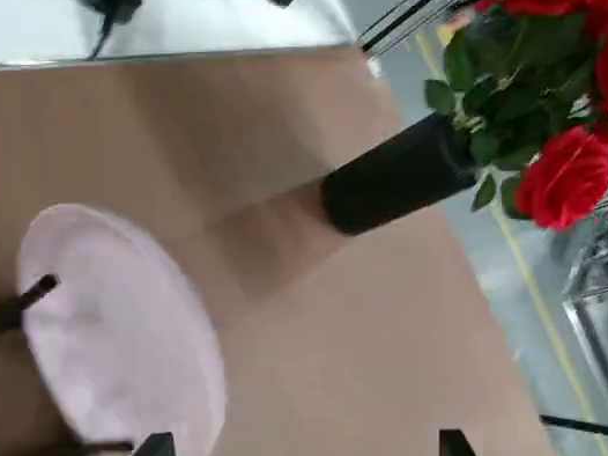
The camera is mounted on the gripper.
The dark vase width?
~9.0 cm

